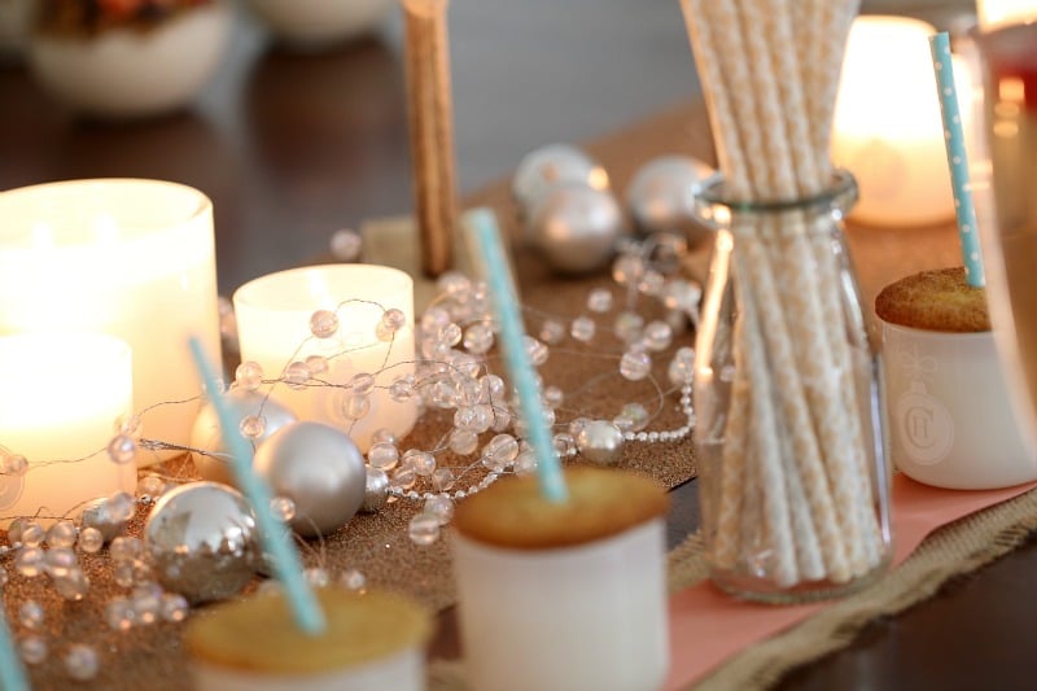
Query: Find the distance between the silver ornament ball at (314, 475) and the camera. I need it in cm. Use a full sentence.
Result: Measured from the camera, the silver ornament ball at (314, 475) is 90.7 cm away.
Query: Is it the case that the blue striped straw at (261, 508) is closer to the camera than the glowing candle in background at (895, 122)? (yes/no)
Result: Yes.
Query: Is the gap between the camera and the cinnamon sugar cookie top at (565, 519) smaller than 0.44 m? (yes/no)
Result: No.
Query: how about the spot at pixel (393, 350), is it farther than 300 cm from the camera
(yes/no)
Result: No.
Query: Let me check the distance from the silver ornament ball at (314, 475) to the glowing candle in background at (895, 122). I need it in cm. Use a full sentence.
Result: The distance of the silver ornament ball at (314, 475) from the glowing candle in background at (895, 122) is about 44.0 cm.
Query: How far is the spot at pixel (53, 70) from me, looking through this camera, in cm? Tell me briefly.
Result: The depth of the spot at pixel (53, 70) is 166.9 cm.
